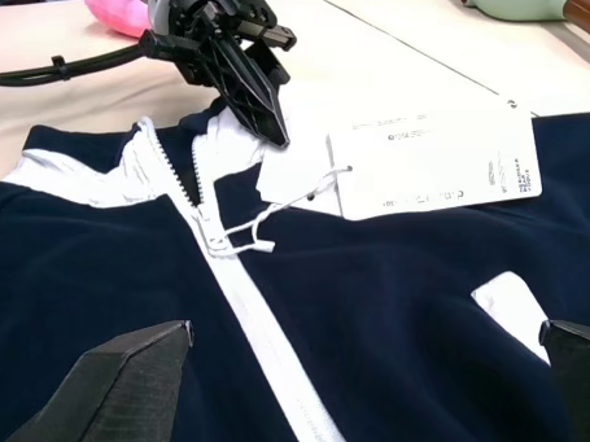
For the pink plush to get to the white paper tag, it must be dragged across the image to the right.
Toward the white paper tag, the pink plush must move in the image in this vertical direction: down.
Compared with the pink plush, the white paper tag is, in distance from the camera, closer.
